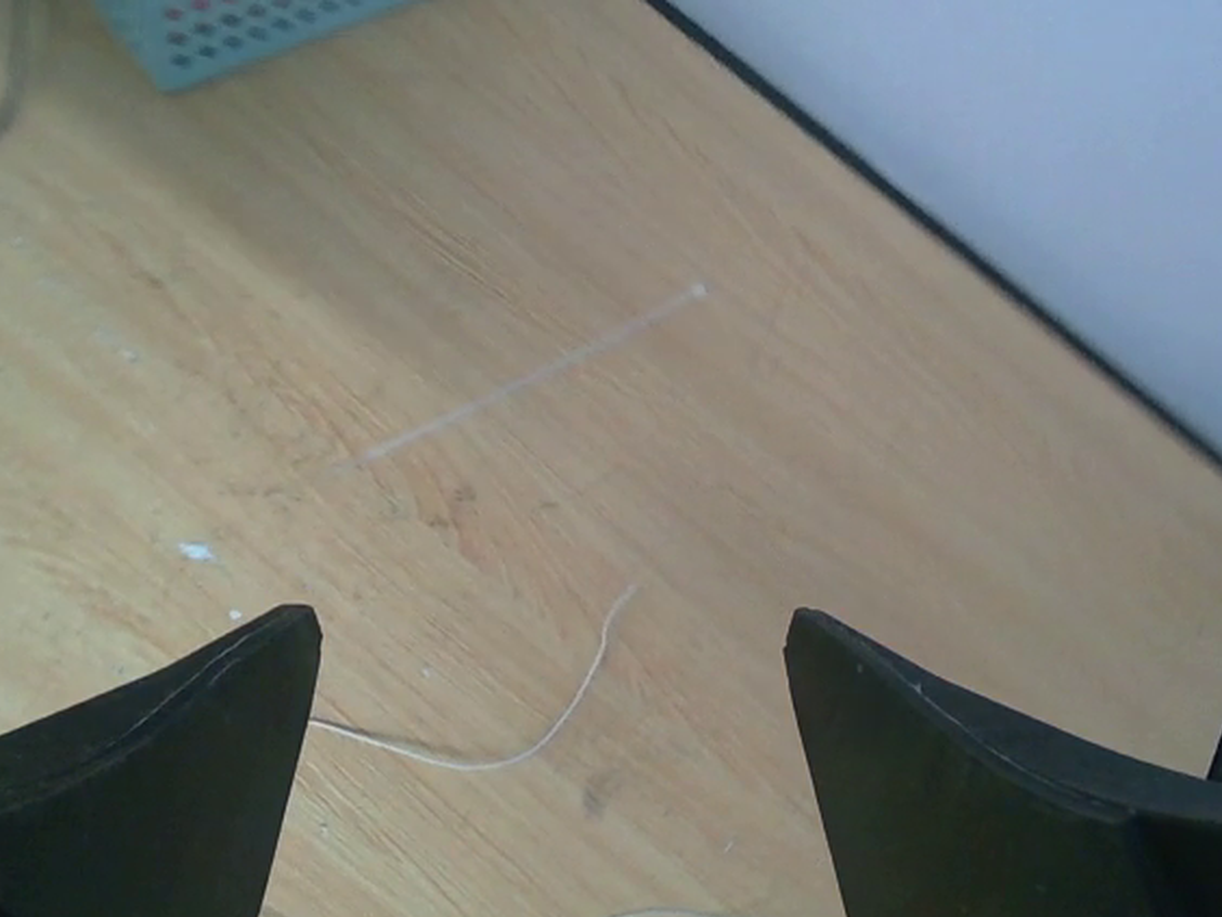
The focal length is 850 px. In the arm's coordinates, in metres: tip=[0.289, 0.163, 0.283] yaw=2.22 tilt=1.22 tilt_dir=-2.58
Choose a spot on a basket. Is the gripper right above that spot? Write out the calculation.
Basket: pixel (189, 42)
Where the gripper would land: (460, 741)
Offset right in the picture ≈ -0.160 m
Offset up in the picture ≈ 0.339 m
Picture right, in the arm's axes = (cos(yaw), sin(yaw)) = (cos(2.22), sin(2.22)) = (-0.605, 0.797)
Picture up, in the arm's axes = (-sin(yaw), cos(yaw)) = (-0.797, -0.605)
Move = offset right × picture right + offset up × picture up = -0.160 × (-0.605, 0.797) + 0.339 × (-0.797, -0.605) = (-0.173, -0.333) m
Goal = tip + move = (0.289, 0.163) + (-0.173, -0.333) = (0.116, -0.170) m
Length of the move = √((-0.173)² + (-0.333)²) = 0.375 m
Lined up (within 0.02 m)? 0.375 ≥ 0.02, so no
